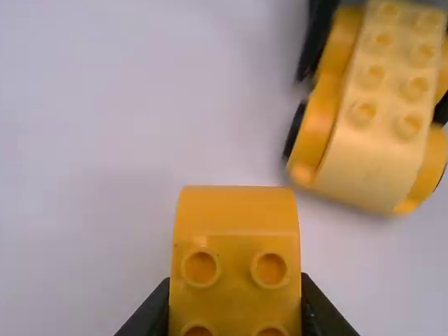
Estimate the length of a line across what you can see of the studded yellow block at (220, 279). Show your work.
Actual size ≈ 3.1 cm
Edges: (170, 279), (300, 279)
Size in pixels = 300 - 170 = 130 px
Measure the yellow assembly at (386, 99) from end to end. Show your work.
Actual size ≈ 8.6 cm
Edges: (353, 204), (417, 4)
Size in pixels = sqrt((417 - 353)^2 + (204 - 4)^2) = 210 px
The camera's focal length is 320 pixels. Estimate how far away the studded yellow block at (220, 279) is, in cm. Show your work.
Distance from the camera = focal length * actual size / size in pixels = 320 * 3.1 / 130 = 7.6 cm
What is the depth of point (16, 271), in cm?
13.6
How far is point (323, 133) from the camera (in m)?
0.12
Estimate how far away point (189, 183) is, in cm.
14.8
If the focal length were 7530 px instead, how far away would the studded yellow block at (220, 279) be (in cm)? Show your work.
Distance from the camera = focal length * actual size / size in pixels = 7530 * 3.1 / 130 = 179.6 cm
